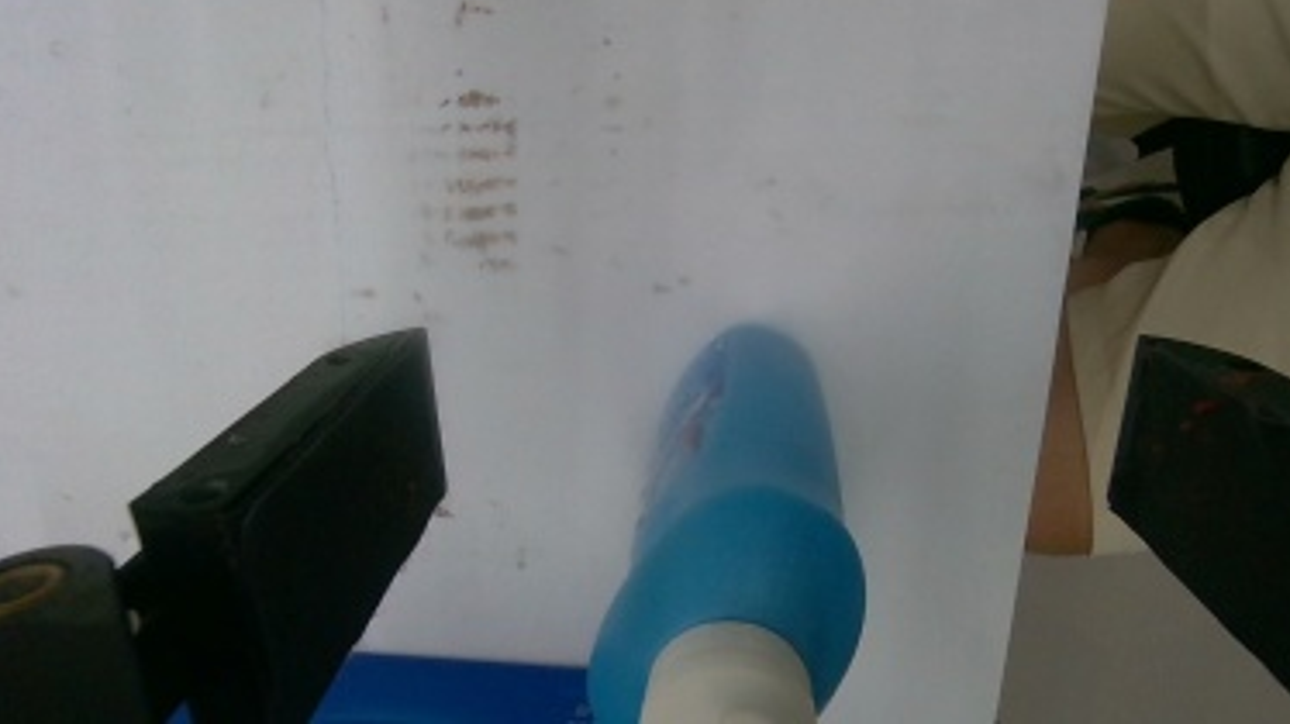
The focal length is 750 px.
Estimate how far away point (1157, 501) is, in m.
0.086
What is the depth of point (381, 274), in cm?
30.2
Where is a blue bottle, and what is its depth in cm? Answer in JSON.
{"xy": [736, 618], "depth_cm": 13.5}
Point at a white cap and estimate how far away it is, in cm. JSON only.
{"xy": [729, 677], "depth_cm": 12.2}
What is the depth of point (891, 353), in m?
0.298
